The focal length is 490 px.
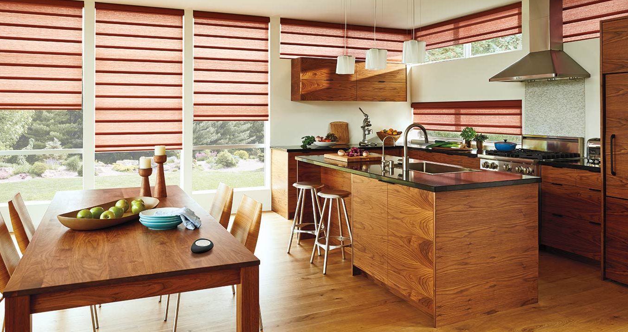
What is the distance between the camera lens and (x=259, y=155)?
713cm

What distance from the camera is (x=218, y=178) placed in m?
9.64

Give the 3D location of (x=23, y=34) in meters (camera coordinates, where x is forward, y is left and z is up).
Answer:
(5.67, 3.32, 1.51)

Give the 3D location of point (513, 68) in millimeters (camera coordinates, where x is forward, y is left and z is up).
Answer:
(5364, -2181, 1074)

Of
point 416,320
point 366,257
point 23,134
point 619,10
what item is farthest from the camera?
point 23,134

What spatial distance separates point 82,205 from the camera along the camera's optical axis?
321 cm

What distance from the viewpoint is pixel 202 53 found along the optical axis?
6494mm

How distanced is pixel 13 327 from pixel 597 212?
4.28 meters

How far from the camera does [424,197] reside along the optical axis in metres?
3.14

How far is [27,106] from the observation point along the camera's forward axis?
18.8 feet

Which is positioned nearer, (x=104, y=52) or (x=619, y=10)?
(x=619, y=10)

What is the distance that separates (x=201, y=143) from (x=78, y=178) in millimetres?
2431

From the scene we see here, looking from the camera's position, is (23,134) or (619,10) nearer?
(619,10)

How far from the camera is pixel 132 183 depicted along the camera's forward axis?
9.66 m

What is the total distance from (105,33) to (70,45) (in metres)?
0.42

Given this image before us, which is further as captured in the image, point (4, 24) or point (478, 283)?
point (4, 24)

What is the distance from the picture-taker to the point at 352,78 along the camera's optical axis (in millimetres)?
6945

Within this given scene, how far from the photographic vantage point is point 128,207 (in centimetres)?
292

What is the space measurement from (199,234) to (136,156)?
7.14 m

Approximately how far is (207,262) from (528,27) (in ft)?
16.8

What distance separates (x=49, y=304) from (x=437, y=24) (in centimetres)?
659

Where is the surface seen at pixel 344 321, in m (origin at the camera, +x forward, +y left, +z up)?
(3.19, -0.20, -1.01)

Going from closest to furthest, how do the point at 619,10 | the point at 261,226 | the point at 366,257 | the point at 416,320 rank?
1. the point at 416,320
2. the point at 366,257
3. the point at 619,10
4. the point at 261,226
